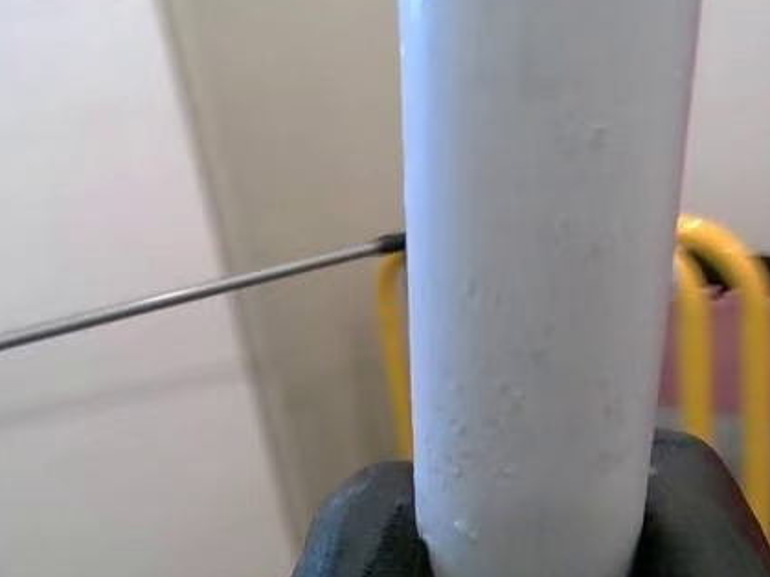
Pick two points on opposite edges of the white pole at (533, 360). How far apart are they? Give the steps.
Actual span ≈ 2.2 cm
Endpoints: (412, 360), (658, 360)
Span in the image = 658 - 412 = 246 px
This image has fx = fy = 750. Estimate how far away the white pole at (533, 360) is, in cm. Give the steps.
Depth = focal length · actual span / span in the image = 750 · 2.2 / 246 = 6.7 cm
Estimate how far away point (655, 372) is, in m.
0.067
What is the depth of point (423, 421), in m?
0.069
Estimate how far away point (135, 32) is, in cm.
94.5
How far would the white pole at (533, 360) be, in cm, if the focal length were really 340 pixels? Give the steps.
Depth = focal length · actual span / span in the image = 340 · 2.2 / 246 = 3.0 cm
